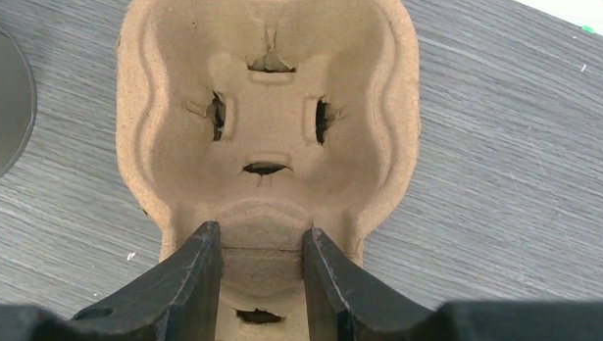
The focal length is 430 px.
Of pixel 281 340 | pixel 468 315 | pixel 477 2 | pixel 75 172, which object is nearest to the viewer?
pixel 468 315

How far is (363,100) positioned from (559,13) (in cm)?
17.1

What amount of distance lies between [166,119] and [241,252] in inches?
2.11

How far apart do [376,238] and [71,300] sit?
16.7 cm

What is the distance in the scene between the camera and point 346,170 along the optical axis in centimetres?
16.5

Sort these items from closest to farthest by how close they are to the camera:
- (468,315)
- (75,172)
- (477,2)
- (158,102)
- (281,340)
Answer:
1. (468,315)
2. (158,102)
3. (281,340)
4. (75,172)
5. (477,2)

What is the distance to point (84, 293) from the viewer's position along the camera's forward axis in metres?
0.21

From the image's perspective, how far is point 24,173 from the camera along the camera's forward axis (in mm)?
217

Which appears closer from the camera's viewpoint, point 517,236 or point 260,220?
point 260,220

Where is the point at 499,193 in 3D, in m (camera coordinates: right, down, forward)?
(0.107, 0.013, 0.238)

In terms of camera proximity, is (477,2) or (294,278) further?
(477,2)

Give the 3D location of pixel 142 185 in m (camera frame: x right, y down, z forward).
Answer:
(-0.054, 0.005, 0.139)

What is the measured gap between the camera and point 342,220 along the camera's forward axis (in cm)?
14.9

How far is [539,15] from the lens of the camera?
0.25 m

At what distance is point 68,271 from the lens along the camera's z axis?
215 mm

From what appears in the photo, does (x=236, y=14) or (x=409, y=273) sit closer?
(x=236, y=14)

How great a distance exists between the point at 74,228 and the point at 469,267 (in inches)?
8.41

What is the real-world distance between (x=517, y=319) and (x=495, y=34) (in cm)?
24.4

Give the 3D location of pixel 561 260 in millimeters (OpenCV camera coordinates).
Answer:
(141, 49, 238)

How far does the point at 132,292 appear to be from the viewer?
0.275 feet

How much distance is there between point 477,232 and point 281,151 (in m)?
0.12

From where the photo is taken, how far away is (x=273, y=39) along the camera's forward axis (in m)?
0.17

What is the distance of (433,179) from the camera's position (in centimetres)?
23.5
